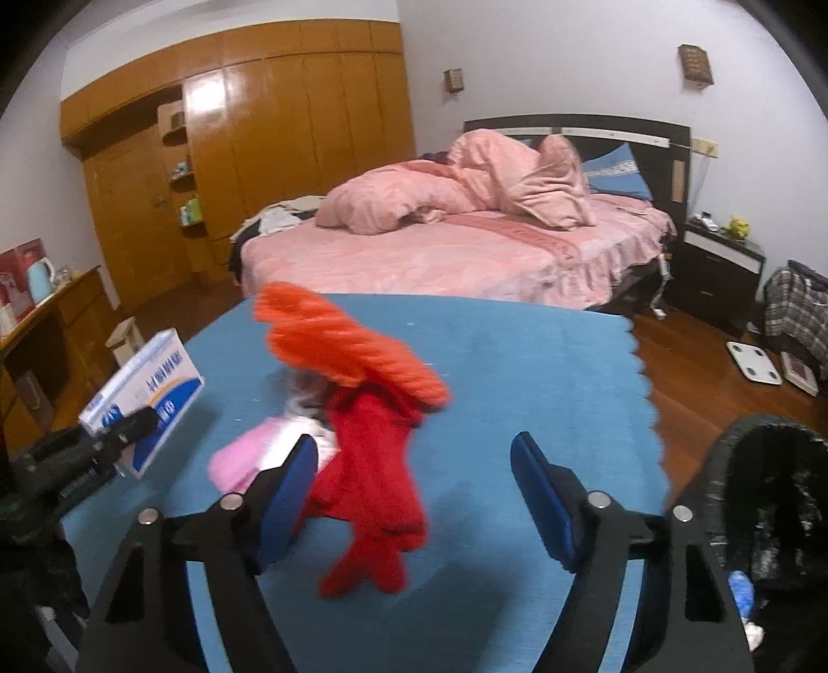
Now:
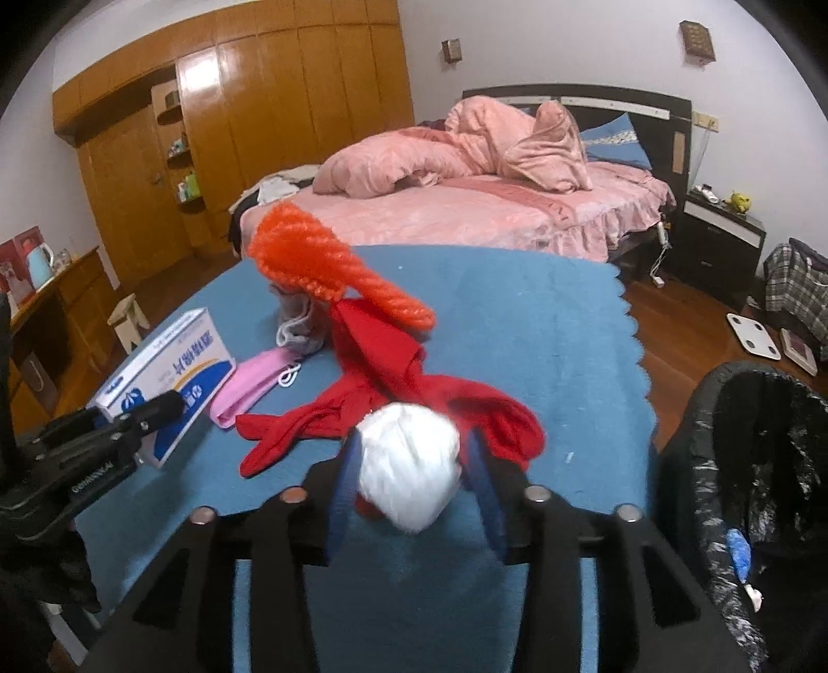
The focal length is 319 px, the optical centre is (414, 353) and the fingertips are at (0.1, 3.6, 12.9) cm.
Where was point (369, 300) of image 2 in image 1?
[380, 377]
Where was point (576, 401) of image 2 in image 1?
[592, 478]
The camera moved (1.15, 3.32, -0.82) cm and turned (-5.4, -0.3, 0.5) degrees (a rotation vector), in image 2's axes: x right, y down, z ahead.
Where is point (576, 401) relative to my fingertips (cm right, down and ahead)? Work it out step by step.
In image 1: (592, 478)
Lens distortion: too large to triangulate
Depth ≈ 19.3 cm
Right of the camera ≈ 10.9 cm
Down from the camera ≈ 3.2 cm
From the fingertips = (right, down, depth) − fingertips = (10.9, 3.2, 19.3) − (0.1, 3.6, 12.9) = (10.8, -0.4, 6.4) cm
Between the fingers? no
